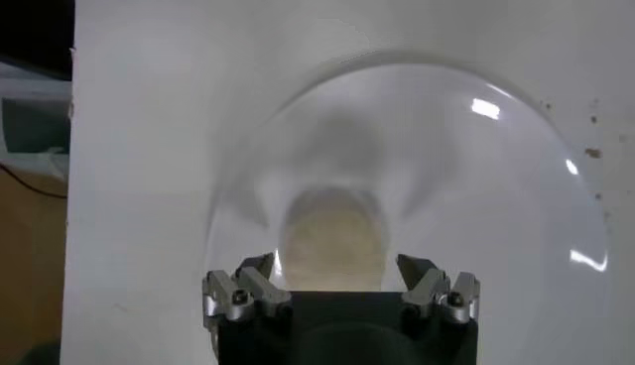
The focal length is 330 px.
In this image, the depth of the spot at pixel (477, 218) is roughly twenty-six centimetres.
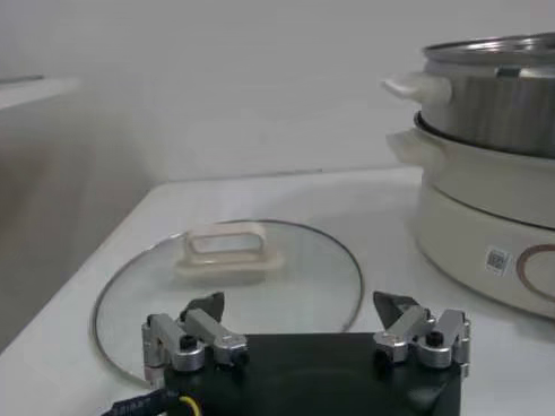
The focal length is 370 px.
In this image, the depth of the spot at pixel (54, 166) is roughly seventy-one centimetres.
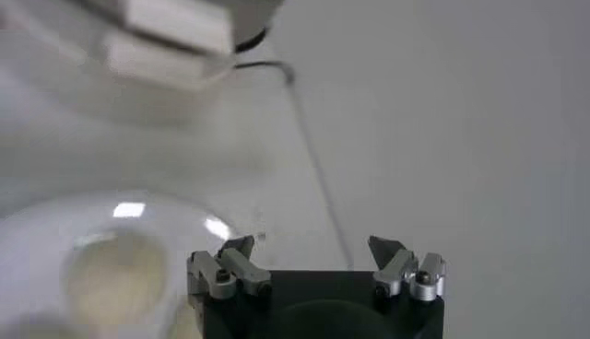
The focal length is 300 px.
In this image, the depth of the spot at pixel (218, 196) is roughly thirty-five centimetres.
